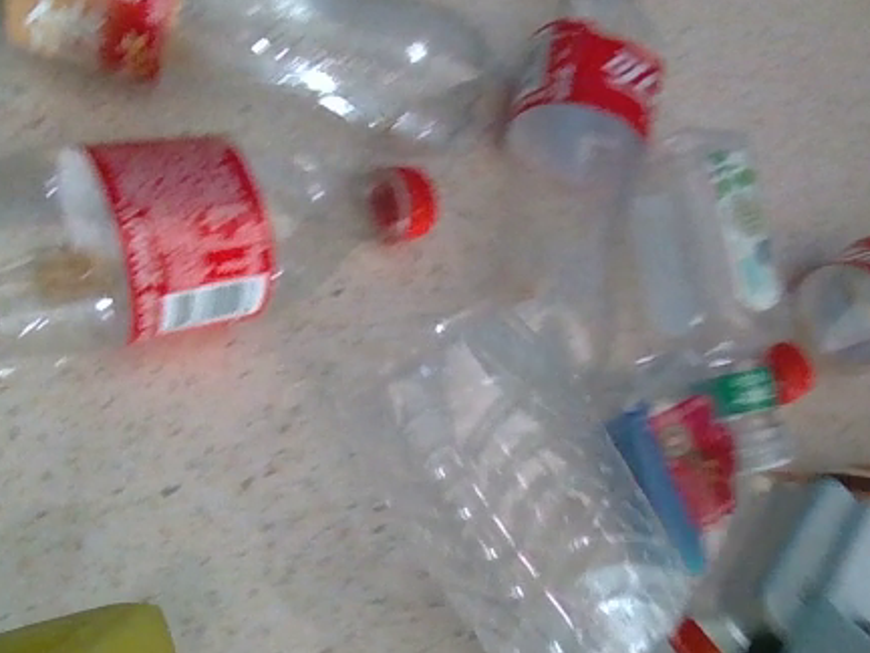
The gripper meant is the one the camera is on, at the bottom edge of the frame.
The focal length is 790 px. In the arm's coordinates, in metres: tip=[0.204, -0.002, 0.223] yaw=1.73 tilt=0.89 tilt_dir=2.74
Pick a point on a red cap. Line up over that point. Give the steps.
Red cap: pixel (401, 200)
Spot straight below the gripper: (198, 588)
Offset right in the picture ≈ 0.055 m
Offset up in the picture ≈ 0.146 m
Picture right, in the arm's axes = (cos(yaw), sin(yaw)) = (cos(1.73), sin(1.73)) = (-0.159, 0.987)
Picture up, in the arm's axes = (-sin(yaw), cos(yaw)) = (-0.987, -0.159)
Move = offset right × picture right + offset up × picture up = 0.055 × (-0.159, 0.987) + 0.146 × (-0.987, -0.159) = (-0.153, 0.031) m
Goal = tip + move = (0.204, -0.002) + (-0.153, 0.031) = (0.051, 0.029) m
Distance to move = √((-0.153)² + 0.031²) = 0.156 m
Lined up before the move (within 0.02 m)? 0.156 ≥ 0.02, so no
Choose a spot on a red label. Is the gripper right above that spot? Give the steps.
Red label: pixel (196, 236)
Spot straight below the gripper: (198, 588)
Offset right in the picture ≈ -0.022 m
Offset up in the picture ≈ 0.104 m
Picture right, in the arm's axes = (cos(yaw), sin(yaw)) = (cos(1.73), sin(1.73)) = (-0.159, 0.987)
Picture up, in the arm's axes = (-sin(yaw), cos(yaw)) = (-0.987, -0.159)
Move = offset right × picture right + offset up × picture up = -0.022 × (-0.159, 0.987) + 0.104 × (-0.987, -0.159) = (-0.099, -0.038) m
Goal = tip + move = (0.204, -0.002) + (-0.099, -0.038) = (0.105, -0.040) m
Distance to move = √((-0.099)² + (-0.038)²) = 0.106 m
Lined up (within 0.02 m)? 0.106 ≥ 0.02, so no
